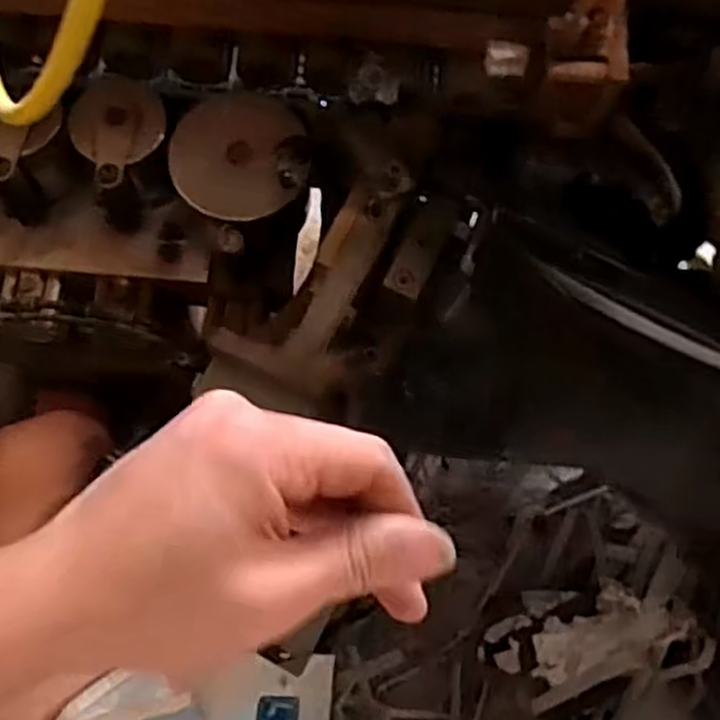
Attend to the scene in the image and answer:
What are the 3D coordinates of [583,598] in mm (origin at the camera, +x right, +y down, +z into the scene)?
(205, 220, 760)

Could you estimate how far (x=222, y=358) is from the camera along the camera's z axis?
47.8 centimetres

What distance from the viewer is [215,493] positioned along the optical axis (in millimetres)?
247

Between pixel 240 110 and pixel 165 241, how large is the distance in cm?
11.5

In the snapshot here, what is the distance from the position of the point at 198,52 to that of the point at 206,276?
0.542ft

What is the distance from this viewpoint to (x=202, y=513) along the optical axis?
0.807 feet

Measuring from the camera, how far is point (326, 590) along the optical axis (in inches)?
10.30

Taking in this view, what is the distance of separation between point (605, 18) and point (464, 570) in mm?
588

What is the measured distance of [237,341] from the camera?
47.7 centimetres

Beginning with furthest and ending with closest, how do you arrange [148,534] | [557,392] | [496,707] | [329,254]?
[496,707], [557,392], [329,254], [148,534]

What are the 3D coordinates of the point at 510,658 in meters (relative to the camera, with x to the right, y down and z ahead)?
(0.135, 0.270, 0.743)

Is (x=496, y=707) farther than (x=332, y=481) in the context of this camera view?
Yes

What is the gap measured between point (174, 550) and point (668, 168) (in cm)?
39.9

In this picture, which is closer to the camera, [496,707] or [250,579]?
[250,579]

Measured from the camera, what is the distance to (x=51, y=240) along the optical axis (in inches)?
23.40

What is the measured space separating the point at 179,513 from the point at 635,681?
2.036 feet

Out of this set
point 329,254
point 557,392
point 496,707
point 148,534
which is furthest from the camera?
point 496,707

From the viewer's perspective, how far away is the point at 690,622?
739mm

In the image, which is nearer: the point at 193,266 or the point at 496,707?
the point at 193,266

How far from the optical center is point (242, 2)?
490 millimetres

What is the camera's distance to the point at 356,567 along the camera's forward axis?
26.4cm

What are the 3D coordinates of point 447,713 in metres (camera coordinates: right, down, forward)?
(0.083, 0.340, 0.787)

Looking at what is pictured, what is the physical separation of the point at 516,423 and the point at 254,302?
0.694ft
